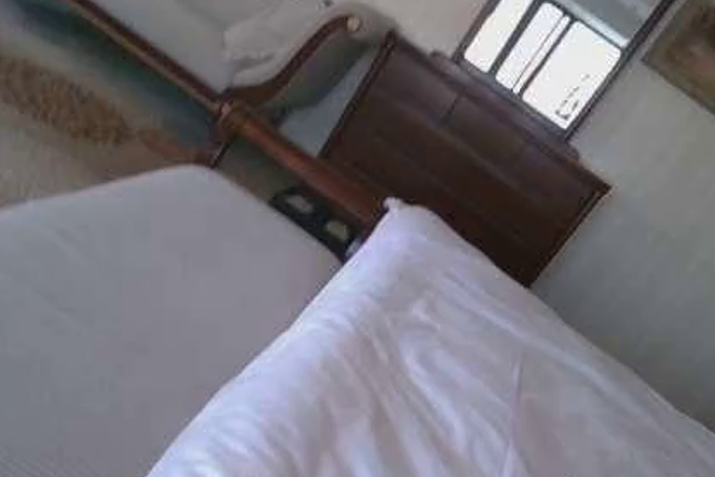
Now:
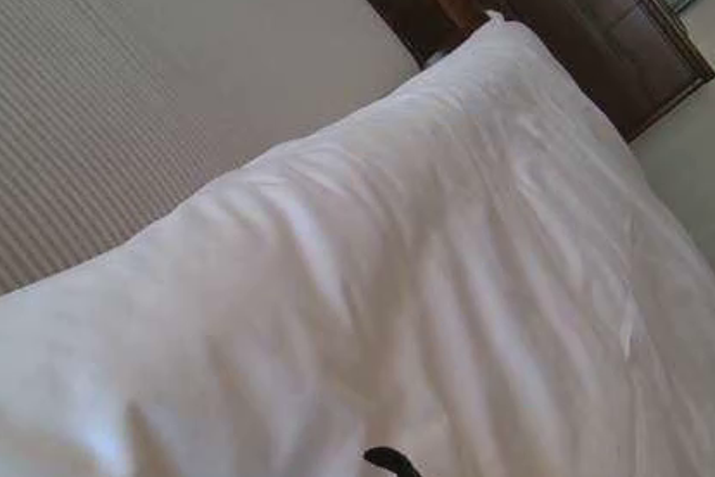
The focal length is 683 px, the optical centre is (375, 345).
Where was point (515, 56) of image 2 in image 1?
[408, 246]
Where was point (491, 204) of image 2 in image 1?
[378, 409]
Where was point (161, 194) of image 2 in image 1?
[134, 457]
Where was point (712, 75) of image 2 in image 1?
[607, 187]
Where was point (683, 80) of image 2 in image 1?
[583, 196]
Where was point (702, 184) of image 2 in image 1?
[632, 274]
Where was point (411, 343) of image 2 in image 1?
out of view
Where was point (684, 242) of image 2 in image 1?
[587, 361]
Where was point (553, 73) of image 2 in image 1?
[446, 247]
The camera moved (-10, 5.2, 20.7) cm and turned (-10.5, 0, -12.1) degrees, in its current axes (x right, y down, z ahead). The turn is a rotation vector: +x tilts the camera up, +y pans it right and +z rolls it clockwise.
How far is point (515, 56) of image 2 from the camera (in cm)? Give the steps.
Same point in image 1: (408, 246)
Lens distortion: small
Corrected for the turn = (408, 246) rotated by (10.5, 0, 12.1) degrees = (444, 124)
Disparity in x = 444 − 515 = -71 px
Pixels from centre = 444 − 375 = 69 px
Depth = (focal length × move right − pixels from centre × move ahead) ÷ disparity = (683 × (-10) − 69 × 20.7) ÷ (-71) = (-6830 − 1428.3) ÷ (-71) = -8258.3 ÷ (-71) = 116.3 cm
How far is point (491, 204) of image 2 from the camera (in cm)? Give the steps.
Same point in image 1: (378, 409)
Lens distortion: small
Corrected for the turn = (378, 409) rotated by (10.5, 0, 12.1) degrees = (378, 284)
Disparity in x = 378 − 491 = -113 px
Pixels from centre = 378 − 375 = 3 px
Depth = (focal length × move right − pixels from centre × move ahead) ÷ disparity = (683 × (-10) − 3 × 20.7) ÷ (-113) = (-6830 − 62.1) ÷ (-113) = -6892.1 ÷ (-113) = 61.0 cm
